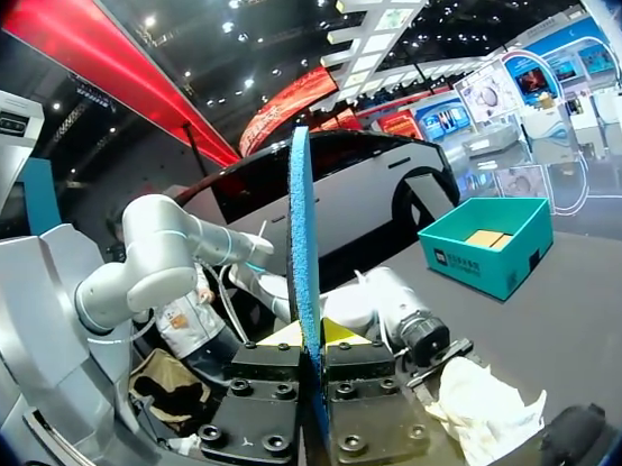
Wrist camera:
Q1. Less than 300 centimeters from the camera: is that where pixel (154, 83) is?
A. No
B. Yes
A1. A. No

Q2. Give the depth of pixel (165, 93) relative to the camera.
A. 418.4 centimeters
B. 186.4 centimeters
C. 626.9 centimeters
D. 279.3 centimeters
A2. A. 418.4 centimeters

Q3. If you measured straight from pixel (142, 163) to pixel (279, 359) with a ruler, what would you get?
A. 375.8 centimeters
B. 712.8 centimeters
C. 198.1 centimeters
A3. B. 712.8 centimeters

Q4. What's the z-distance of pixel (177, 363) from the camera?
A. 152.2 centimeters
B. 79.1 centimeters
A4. A. 152.2 centimeters

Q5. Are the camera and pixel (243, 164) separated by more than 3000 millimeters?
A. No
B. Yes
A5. A. No

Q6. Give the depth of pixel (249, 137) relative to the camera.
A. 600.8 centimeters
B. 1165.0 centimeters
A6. A. 600.8 centimeters

